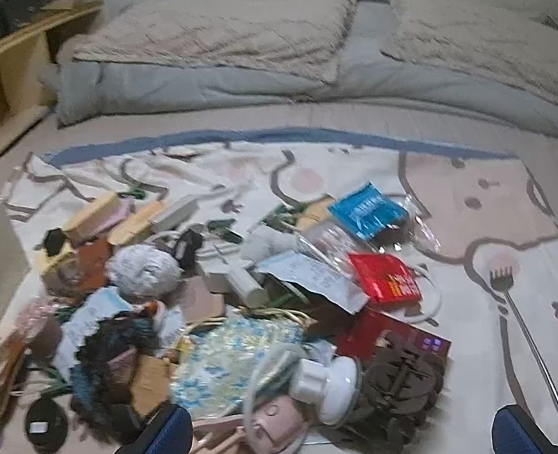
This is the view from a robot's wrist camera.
Q1. I'd like the distance from the camera to the spot at <56, 197>. Report lengths in cm. Leave out the unit.
A1. 52.2

Q2. How far into the scene is the spot at <350, 87>, counting from the camera? Report lengths in cm. Leave out the unit.
A2. 74.9

Q3. Judging by depth only, is the spot at <144, 216> nearer to the viewer than the spot at <550, 41>? Write 1 for yes and 0 for no.
A3. 1

Q4. Between the spot at <325, 159> and the spot at <538, 259>, which is at greater depth?
A4. spot at <325, 159>

